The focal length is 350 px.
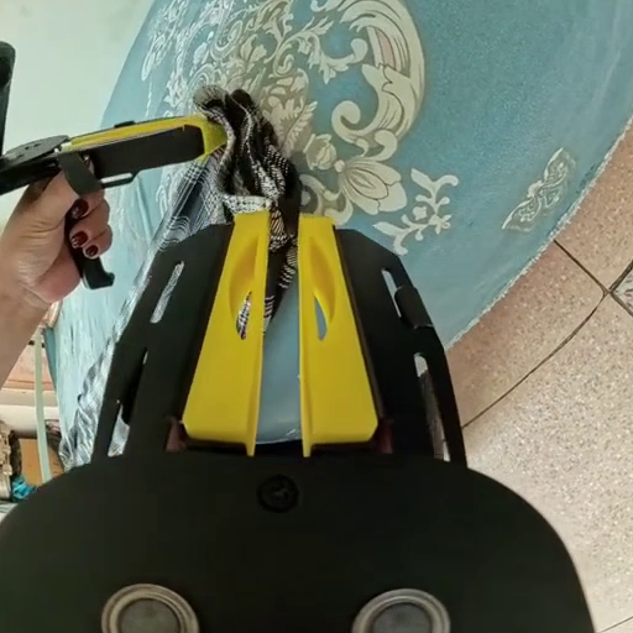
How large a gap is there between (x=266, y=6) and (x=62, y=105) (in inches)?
35.95

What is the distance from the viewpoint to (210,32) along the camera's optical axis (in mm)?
317

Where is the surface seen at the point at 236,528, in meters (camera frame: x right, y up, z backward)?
(-0.011, -0.033, -0.048)

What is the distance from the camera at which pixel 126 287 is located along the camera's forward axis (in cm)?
47.0

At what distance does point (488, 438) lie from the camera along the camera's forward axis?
659 mm

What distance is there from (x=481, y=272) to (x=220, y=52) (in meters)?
0.354

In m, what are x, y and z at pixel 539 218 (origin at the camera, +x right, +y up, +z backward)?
(0.217, 0.081, -0.288)

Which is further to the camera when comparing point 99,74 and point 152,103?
point 99,74

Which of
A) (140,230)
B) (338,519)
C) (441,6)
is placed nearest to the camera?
(338,519)

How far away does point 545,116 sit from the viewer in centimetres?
17.2

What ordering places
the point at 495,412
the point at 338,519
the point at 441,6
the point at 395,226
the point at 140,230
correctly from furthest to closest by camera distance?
the point at 495,412
the point at 140,230
the point at 395,226
the point at 441,6
the point at 338,519

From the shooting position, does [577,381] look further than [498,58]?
Yes

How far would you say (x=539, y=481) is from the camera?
57.8cm

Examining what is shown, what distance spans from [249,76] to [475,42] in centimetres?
19.6

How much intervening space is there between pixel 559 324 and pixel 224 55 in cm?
67.1

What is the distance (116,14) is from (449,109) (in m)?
1.006

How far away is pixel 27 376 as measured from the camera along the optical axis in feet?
5.797

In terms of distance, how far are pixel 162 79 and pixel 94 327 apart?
0.517 meters

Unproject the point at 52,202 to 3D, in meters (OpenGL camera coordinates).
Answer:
(-0.166, 0.063, -0.170)

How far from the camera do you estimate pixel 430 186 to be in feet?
0.614

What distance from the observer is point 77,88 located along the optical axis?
69.7 centimetres

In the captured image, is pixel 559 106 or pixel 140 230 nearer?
pixel 559 106

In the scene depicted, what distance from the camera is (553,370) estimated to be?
22.35 inches
